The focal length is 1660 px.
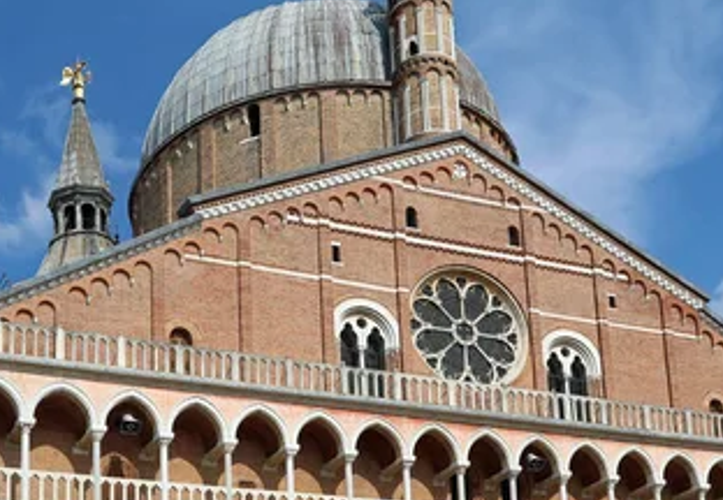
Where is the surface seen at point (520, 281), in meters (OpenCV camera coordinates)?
(3.64, 0.72, 38.65)

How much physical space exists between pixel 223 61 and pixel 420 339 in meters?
15.7

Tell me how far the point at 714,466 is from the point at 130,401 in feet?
46.4

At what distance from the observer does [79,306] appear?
106ft

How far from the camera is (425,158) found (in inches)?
1519

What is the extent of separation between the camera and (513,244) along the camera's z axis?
39.1 metres

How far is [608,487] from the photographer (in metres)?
36.6

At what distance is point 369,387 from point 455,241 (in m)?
4.87

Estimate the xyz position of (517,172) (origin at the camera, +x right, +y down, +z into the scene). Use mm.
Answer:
(3701, -1845, 39741)

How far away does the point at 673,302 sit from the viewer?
40507 millimetres

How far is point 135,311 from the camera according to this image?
33.1 m

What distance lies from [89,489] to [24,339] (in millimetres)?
3039

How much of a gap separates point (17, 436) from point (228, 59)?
2084 centimetres

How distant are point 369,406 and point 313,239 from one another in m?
4.19

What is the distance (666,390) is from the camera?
129 feet

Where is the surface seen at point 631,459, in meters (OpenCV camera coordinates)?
(5.97, 4.64, 37.51)

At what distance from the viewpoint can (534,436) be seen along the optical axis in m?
36.0

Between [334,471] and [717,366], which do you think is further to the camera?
[717,366]

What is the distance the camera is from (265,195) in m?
35.6
